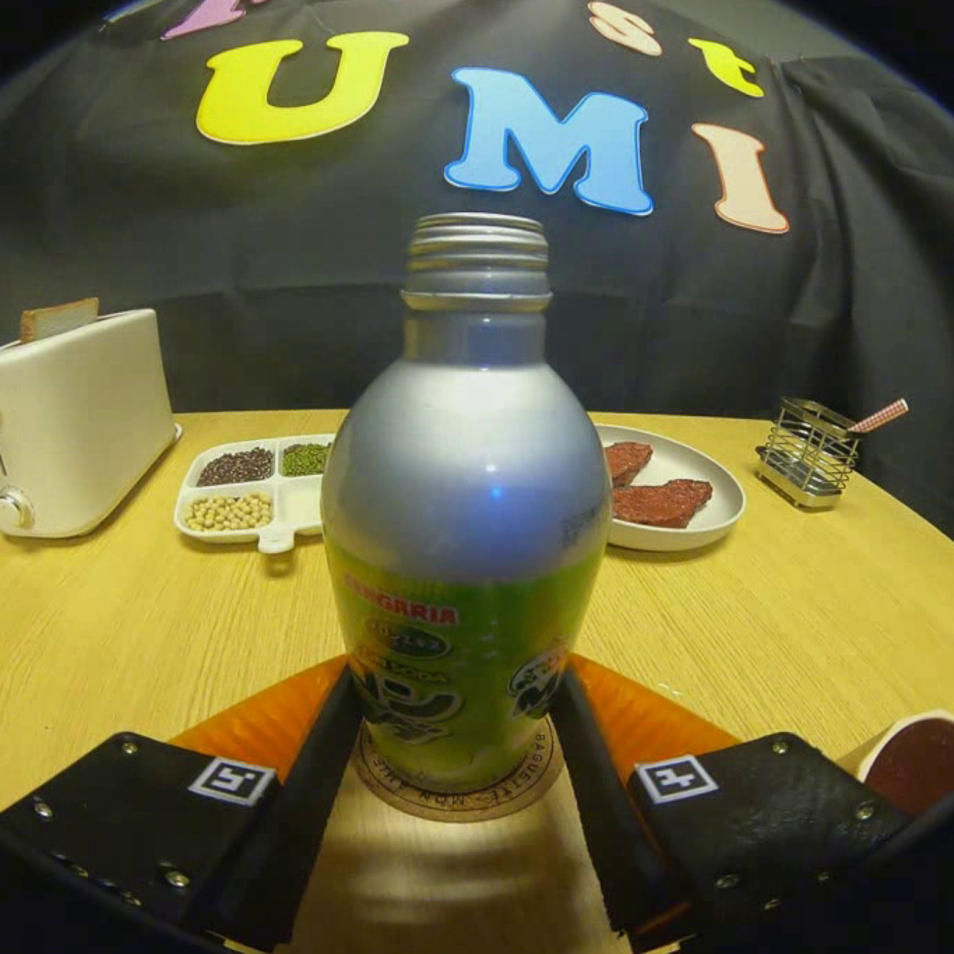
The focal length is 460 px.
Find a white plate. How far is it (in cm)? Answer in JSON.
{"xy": [678, 463], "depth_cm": 39.4}
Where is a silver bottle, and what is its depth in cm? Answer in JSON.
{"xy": [467, 488], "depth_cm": 7.6}
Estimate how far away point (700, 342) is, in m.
0.661
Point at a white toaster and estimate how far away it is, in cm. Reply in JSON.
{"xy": [83, 390], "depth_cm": 22.8}
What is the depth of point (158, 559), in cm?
25.2
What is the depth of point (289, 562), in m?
0.267
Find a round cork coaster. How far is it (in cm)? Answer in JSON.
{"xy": [504, 798], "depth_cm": 12.9}
